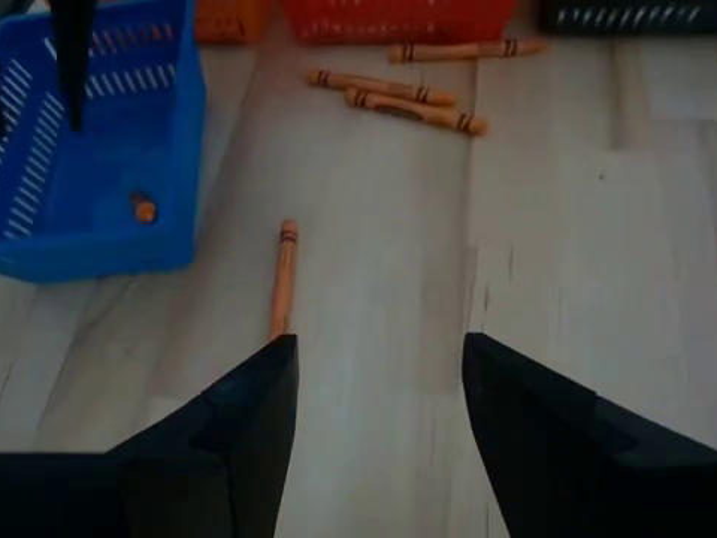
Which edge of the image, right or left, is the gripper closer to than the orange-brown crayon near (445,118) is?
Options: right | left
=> left
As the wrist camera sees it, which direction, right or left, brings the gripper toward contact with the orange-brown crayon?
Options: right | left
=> right
